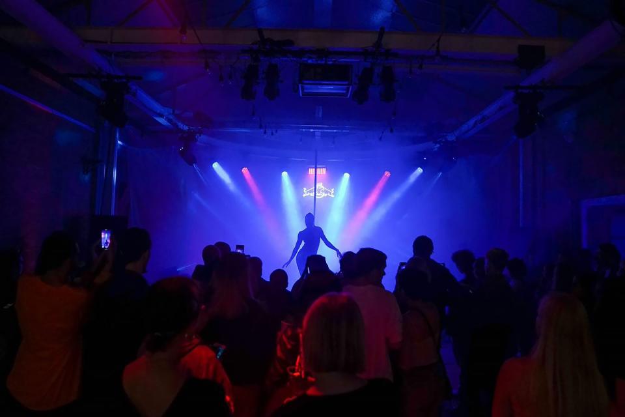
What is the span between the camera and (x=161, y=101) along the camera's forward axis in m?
8.13

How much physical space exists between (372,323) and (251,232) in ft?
34.9

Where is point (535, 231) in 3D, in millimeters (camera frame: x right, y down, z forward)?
(3924, 407, 6922)

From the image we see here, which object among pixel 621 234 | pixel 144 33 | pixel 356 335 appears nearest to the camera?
pixel 356 335

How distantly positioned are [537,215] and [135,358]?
6983mm

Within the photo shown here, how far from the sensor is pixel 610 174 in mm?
5270

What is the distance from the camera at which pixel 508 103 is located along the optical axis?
20.2 feet

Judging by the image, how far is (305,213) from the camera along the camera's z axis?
12891 millimetres

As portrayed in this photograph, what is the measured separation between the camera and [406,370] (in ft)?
8.28

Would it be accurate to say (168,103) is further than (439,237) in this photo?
No

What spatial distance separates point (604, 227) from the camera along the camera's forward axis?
5660mm

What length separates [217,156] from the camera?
448 inches

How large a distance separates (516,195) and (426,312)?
6339 mm

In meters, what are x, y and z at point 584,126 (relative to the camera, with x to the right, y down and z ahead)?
(4.03, -1.21, 5.82)

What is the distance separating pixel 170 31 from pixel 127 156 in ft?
13.1

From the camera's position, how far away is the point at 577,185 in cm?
603

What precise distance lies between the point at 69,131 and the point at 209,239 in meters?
6.51

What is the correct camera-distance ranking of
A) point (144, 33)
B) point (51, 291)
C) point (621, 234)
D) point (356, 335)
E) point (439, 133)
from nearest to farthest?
1. point (356, 335)
2. point (51, 291)
3. point (144, 33)
4. point (621, 234)
5. point (439, 133)

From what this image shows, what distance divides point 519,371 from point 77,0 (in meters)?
5.94

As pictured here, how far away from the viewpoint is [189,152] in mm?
8867

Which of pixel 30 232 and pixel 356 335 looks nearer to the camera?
pixel 356 335

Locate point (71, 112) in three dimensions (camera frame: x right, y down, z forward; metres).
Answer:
(-3.66, -1.46, 5.98)

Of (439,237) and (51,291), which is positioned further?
(439,237)
